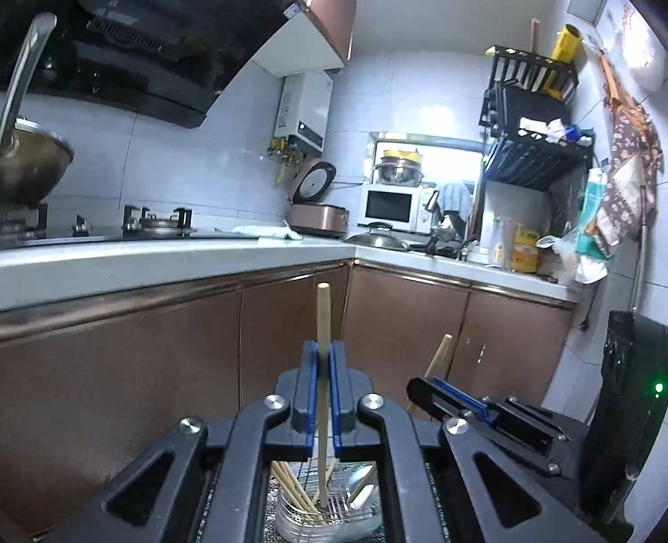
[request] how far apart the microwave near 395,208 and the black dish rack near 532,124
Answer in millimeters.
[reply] approximately 874 millimeters
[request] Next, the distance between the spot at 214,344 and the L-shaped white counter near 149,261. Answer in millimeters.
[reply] approximately 205 millimeters
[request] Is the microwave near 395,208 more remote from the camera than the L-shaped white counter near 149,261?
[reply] yes
